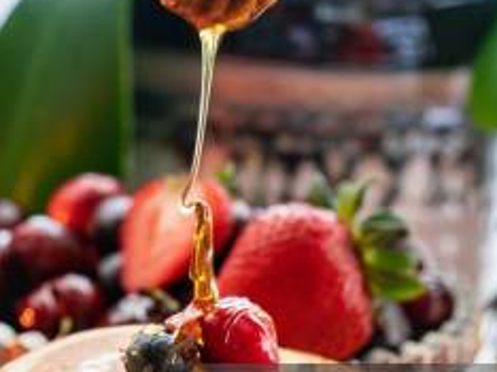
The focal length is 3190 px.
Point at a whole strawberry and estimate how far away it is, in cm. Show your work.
Pixel: (321, 271)
Opposite edges: (219, 275), (415, 266)
Size in pixels = √((415 - 219)² + (275 - 266)²) = 196 px
Actual size ≈ 5.7 cm
Depth = focal length · actual size / size in pixels = 3190 · 5.7 / 196 = 92.8 cm
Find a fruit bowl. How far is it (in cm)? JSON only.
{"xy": [7, 341], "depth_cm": 94.1}
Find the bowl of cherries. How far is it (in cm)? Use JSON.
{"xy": [147, 275], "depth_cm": 96.0}
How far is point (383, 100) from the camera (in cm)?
112.0
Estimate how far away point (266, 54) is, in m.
1.12
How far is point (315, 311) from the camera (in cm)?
92.4
